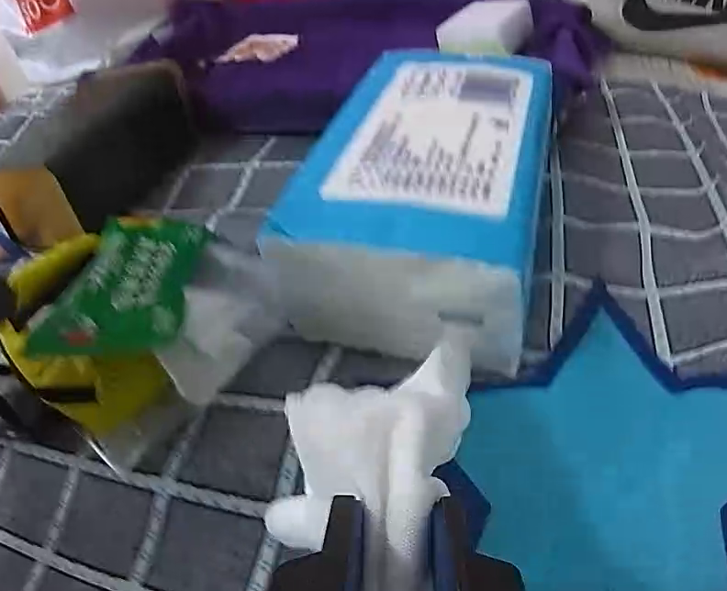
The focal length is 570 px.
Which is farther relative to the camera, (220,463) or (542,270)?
(542,270)

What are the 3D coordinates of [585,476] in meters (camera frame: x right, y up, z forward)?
(0.070, -0.056, 0.162)

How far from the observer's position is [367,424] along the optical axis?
0.13 metres

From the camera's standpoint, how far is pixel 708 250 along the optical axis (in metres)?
0.22

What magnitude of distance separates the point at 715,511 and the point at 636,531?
29mm

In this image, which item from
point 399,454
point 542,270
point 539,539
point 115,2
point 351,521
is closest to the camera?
point 351,521

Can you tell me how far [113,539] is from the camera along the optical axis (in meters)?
0.17

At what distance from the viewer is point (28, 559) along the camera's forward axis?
167 millimetres

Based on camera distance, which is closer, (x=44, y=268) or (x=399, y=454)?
(x=399, y=454)

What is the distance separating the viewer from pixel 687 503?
0.15 m

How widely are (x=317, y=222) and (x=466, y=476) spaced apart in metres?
0.10

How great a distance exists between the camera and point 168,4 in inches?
18.73

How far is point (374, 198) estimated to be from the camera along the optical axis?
7.41 inches

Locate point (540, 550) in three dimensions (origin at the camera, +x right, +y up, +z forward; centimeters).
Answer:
(5.2, -7.3, 14.7)

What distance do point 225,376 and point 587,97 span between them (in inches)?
11.54

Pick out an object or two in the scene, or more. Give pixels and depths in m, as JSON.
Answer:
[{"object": "white glove", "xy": [382, 441], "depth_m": 0.124}, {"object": "packet", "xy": [126, 287], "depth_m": 0.200}]

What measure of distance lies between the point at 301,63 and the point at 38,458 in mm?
344

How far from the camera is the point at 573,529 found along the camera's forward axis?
0.490 ft
